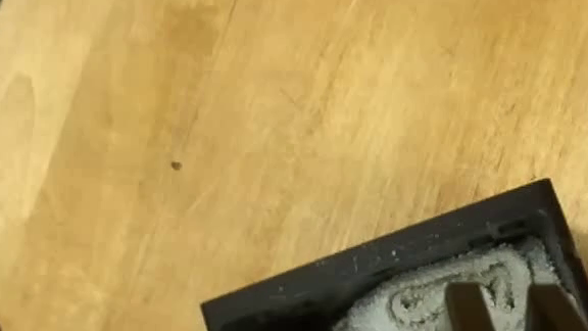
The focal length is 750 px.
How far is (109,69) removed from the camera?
0.470 m

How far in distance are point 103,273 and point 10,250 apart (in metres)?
0.064

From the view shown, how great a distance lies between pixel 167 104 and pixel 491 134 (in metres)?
0.189

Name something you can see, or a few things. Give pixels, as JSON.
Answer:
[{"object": "black box", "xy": [368, 259]}, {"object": "cloth", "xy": [378, 322]}]

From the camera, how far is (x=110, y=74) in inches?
18.46

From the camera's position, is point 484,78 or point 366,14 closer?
point 484,78

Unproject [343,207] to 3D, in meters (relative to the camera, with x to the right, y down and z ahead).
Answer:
(0.027, 0.023, 0.410)

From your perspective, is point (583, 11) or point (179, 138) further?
point (179, 138)

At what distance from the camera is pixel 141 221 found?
444 mm

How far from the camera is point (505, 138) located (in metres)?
0.391

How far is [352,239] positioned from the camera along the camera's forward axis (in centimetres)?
40.5

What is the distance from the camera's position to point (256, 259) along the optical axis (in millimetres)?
419

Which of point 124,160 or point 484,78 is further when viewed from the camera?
point 124,160

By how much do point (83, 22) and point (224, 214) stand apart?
15.3 cm

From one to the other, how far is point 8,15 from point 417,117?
269 mm

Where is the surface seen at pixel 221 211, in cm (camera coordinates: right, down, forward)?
(-4.1, 2.7, 43.0)

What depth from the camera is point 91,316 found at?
1.451 feet

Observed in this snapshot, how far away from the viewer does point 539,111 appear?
388mm
